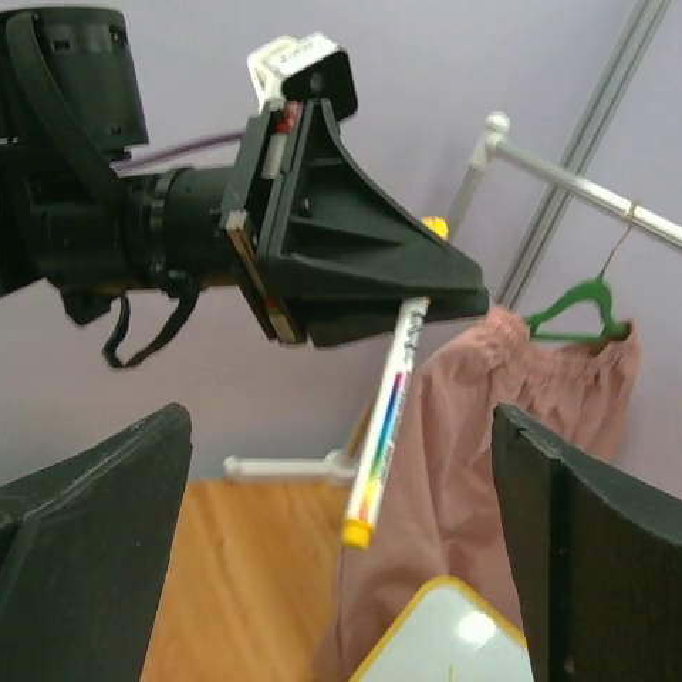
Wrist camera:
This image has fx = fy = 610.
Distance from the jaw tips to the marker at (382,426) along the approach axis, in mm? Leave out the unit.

29

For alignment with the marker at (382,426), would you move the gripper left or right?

right

